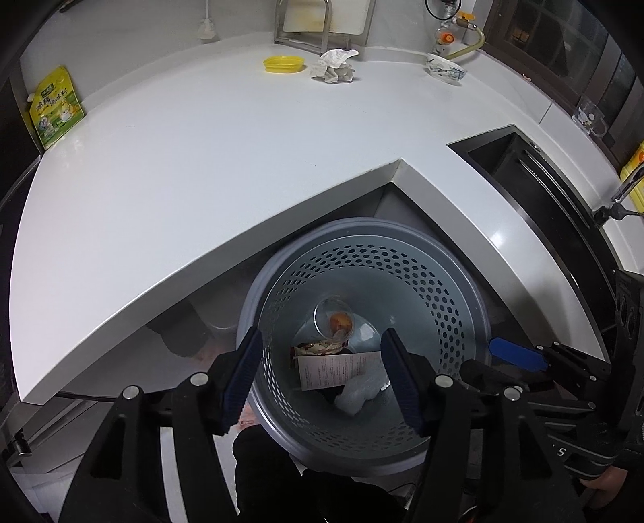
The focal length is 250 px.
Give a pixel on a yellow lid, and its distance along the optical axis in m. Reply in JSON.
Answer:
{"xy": [284, 63], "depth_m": 0.349}

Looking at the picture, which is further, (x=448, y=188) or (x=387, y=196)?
(x=387, y=196)

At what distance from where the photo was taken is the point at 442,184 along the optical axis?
22.3 cm

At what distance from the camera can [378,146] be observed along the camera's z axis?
0.237 meters

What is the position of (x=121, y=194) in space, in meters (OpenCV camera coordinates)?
(-0.198, -0.075, 0.176)

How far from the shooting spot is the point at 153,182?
0.606 feet

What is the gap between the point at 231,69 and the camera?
334 mm

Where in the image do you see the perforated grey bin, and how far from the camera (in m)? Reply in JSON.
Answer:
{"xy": [463, 306], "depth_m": 0.261}

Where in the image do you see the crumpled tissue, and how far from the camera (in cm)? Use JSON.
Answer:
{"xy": [334, 66], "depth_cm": 28.3}

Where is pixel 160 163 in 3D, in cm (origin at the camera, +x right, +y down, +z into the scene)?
(-16.7, -11.0, 19.7)

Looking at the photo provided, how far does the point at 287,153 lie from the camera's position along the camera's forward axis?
8.42 inches

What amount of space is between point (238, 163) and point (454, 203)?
0.690ft

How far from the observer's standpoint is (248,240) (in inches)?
7.14

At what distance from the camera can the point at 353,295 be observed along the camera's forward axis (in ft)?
1.366

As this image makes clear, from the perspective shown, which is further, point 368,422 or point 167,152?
point 368,422

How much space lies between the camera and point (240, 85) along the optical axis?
291 mm

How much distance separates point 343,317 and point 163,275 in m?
0.364

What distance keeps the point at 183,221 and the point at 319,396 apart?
346 millimetres

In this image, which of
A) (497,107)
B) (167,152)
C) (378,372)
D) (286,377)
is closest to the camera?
(167,152)

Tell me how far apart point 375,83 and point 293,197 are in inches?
13.24
